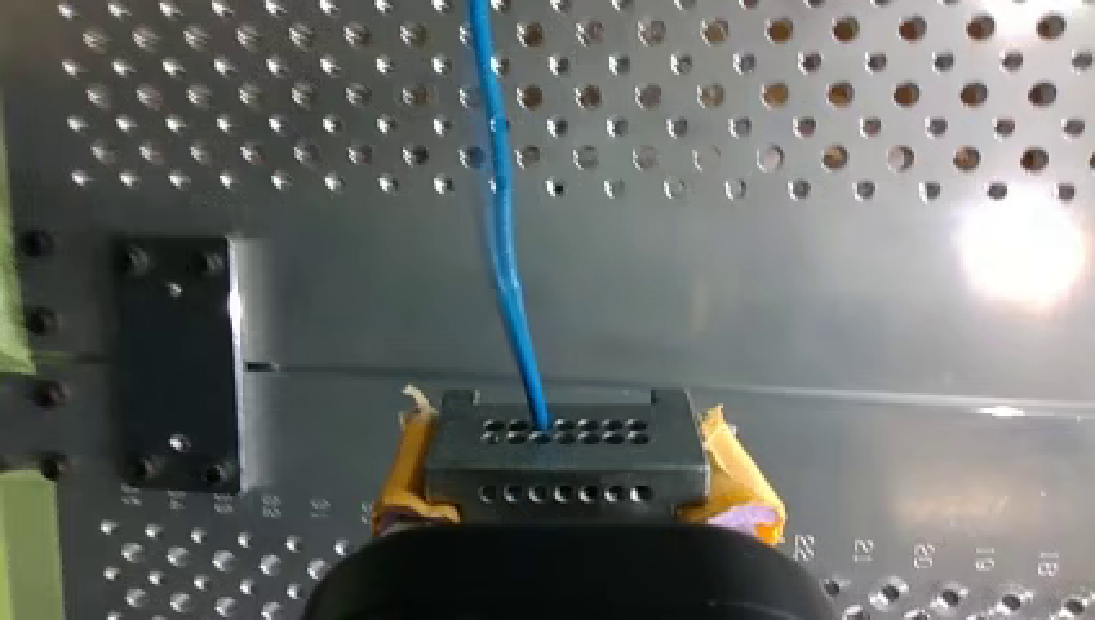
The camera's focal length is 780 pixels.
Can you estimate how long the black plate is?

97 millimeters

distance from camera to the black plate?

294 millimeters

